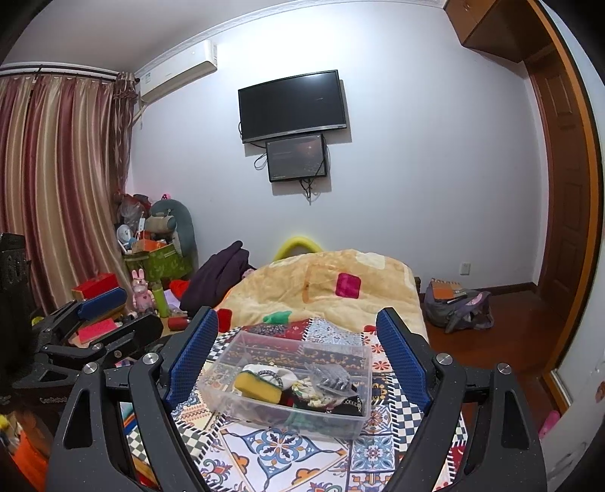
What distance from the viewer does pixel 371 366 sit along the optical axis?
0.327 metres

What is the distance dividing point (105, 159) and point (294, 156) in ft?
5.618

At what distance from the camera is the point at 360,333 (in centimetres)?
61.8

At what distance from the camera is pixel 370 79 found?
1.222 meters

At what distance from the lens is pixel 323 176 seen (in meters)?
1.465

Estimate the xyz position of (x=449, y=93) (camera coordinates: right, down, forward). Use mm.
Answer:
(1085, -1114, 1097)

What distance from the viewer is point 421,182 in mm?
1362

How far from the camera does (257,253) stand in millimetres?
1800

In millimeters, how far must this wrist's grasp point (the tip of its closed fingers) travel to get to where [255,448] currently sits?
290

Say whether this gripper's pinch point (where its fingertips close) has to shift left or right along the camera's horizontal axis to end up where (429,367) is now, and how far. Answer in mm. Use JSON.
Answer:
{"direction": "right", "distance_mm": 50}

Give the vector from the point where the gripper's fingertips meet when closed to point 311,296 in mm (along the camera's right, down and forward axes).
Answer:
(53, 120, 673)

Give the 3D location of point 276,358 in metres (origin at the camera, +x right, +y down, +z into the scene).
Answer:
(-0.040, 0.218, 0.438)

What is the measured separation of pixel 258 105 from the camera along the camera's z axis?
4.527 ft

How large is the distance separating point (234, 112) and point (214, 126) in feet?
0.652

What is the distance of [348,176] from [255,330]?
1.223 meters

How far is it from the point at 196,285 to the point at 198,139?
1292 mm

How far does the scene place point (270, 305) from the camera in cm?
82.0

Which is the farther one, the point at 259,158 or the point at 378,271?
the point at 259,158

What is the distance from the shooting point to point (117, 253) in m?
1.523

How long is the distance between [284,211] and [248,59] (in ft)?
4.223

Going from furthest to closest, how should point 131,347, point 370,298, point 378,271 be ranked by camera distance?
point 378,271 > point 370,298 > point 131,347

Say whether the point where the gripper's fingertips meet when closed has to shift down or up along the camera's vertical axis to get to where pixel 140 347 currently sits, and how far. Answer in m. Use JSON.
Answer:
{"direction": "down", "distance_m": 0.024}

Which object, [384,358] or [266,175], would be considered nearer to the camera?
[384,358]

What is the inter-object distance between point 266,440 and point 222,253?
980 mm

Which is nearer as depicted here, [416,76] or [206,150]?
[416,76]

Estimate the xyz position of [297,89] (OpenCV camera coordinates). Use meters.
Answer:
(0.008, -1.078, 1.290)

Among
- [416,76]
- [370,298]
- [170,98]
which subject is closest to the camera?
[370,298]
